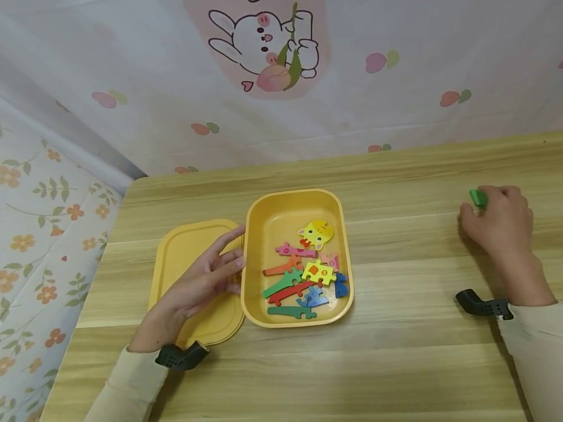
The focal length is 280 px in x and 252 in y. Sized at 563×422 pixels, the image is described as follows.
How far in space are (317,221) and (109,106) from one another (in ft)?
1.325

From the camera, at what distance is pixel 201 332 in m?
0.444

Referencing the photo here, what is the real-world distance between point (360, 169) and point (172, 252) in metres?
0.409

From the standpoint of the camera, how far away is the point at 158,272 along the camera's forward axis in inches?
20.67

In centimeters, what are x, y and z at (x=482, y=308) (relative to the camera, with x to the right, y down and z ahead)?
(26.9, 14.5, 34.2)

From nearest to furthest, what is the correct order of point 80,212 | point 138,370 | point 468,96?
point 138,370 → point 468,96 → point 80,212

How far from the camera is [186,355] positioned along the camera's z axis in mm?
376

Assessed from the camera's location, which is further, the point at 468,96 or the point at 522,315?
the point at 468,96

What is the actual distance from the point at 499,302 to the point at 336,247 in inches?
9.67

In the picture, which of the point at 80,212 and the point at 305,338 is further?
the point at 80,212

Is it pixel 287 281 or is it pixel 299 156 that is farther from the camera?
pixel 299 156

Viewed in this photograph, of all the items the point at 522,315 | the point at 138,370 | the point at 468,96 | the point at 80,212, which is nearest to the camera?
the point at 522,315

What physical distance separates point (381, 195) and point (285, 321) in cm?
30.2

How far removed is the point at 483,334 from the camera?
36.0 centimetres

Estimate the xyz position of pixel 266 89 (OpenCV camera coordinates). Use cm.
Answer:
(-2.3, -21.7, 44.8)

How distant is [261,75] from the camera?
427mm

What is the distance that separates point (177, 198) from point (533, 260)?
63.1cm

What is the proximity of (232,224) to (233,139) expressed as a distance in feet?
0.605

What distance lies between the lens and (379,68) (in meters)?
0.405

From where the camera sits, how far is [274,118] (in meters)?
0.502

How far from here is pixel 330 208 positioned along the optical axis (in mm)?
498

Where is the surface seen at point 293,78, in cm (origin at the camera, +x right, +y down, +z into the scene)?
(2.0, -22.7, 42.6)

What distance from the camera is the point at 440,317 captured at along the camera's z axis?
38.2cm
